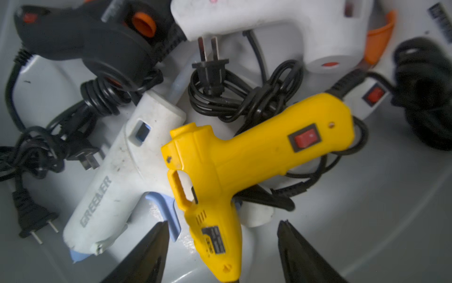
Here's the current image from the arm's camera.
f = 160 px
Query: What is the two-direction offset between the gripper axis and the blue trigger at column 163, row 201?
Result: Move 0.053 meters left and 0.022 meters down.
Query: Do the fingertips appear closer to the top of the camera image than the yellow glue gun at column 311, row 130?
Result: No.
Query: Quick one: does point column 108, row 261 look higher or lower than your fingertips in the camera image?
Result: In the camera image, point column 108, row 261 appears lower than the fingertips.
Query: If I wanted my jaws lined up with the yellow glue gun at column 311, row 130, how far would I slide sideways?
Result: Close to 0.047 meters right.
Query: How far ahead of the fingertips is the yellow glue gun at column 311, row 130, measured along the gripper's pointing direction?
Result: 0.016 meters or so.
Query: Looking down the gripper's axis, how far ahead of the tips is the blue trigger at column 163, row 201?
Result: The blue trigger at column 163, row 201 is 0.041 meters ahead.
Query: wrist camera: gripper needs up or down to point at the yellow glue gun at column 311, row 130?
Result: Camera frame says up.
